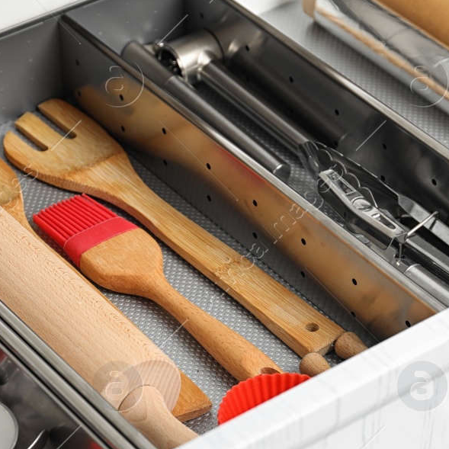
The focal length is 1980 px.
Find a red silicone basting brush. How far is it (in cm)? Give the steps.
Location: (142, 275)
Edge pixels: (54, 205), (278, 370)
Span in the image = sqrt((278 - 54)^2 + (370 - 205)^2) = 278 px
Real span ≈ 17.9 cm
Depth = focal length * real span / span in the image = 1980 * 17.9 / 278 = 127.5 cm
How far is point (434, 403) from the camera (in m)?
1.105
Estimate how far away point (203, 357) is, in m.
1.254
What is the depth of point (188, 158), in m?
1.330
